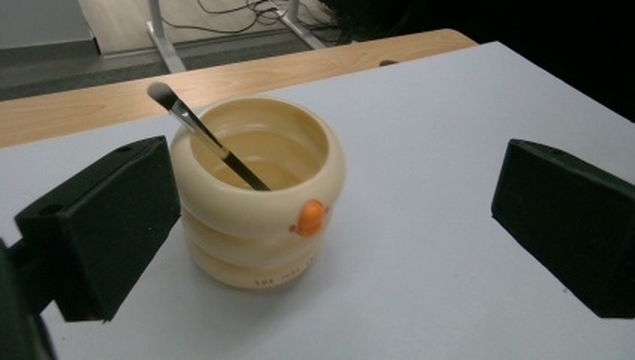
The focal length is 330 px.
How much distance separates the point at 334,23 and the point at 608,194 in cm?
224.7

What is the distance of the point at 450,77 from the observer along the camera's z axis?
487 mm

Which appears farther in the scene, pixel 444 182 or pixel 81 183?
pixel 444 182

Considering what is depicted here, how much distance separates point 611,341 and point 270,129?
304mm

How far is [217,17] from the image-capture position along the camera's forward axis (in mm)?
1860

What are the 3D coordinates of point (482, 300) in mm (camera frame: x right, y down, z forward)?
(130, 94, 250)

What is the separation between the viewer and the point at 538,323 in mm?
246

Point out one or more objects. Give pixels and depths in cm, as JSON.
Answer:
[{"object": "cream ribbed cup", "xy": [258, 218], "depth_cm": 15.8}]

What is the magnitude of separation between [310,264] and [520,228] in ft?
0.591

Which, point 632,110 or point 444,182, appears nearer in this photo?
point 444,182

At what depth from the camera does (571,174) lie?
6.8cm

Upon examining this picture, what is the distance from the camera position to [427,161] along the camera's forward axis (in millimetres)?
348

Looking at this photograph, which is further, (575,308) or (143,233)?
(575,308)

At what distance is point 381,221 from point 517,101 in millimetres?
344

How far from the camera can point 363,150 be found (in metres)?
0.340

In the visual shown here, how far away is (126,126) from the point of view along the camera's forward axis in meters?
0.305

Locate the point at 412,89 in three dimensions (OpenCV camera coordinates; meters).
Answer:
(0.132, -0.123, 0.442)

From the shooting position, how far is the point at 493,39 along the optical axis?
1.335 m
